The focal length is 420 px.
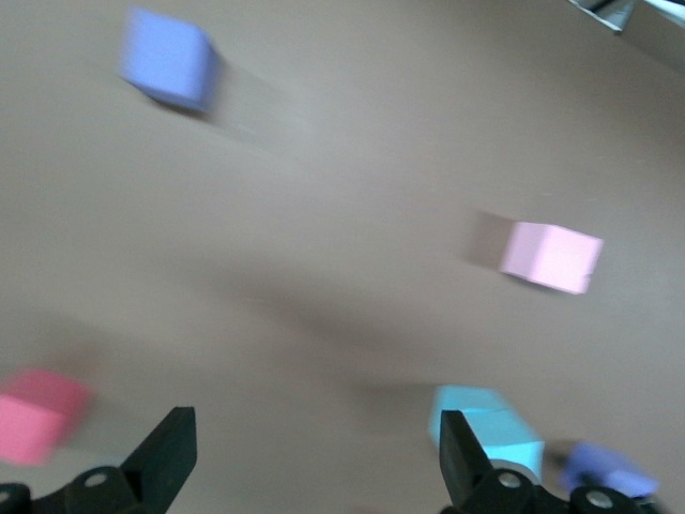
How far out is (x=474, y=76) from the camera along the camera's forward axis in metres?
0.444

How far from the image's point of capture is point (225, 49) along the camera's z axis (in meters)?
0.413

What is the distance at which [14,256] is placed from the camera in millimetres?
422

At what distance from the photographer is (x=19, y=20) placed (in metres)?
0.390

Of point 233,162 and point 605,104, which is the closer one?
point 233,162

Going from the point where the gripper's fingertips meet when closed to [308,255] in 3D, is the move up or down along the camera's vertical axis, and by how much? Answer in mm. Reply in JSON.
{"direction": "up", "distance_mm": 69}

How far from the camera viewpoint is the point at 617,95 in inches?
18.24

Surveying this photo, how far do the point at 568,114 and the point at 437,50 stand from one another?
0.166m

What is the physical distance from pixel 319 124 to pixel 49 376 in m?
0.389

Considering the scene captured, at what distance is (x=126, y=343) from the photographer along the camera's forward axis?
0.447 m

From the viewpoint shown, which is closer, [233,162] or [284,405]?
[233,162]

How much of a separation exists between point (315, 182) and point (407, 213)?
0.106 metres

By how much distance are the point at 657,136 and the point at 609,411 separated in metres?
0.341

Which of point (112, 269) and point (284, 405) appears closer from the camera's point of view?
point (112, 269)

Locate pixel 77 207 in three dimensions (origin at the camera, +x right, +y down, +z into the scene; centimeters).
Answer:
(-27.5, -5.6, 42.1)

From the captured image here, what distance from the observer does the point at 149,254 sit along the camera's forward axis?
0.436m

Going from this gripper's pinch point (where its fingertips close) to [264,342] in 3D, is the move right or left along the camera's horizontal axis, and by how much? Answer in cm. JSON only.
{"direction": "left", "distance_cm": 8.0}

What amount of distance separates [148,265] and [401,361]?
301 mm

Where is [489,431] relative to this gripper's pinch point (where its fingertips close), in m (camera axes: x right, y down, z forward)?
(0.152, 0.105, 0.243)

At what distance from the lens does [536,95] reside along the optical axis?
45.4cm

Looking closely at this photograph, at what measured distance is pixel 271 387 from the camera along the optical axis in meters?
0.473

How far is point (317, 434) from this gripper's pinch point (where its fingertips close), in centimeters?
35.4

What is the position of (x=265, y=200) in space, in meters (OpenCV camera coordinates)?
(-0.085, -0.065, 0.440)

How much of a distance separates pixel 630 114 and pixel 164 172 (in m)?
0.519

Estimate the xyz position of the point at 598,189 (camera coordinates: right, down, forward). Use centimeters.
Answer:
(29.4, -8.4, 47.8)
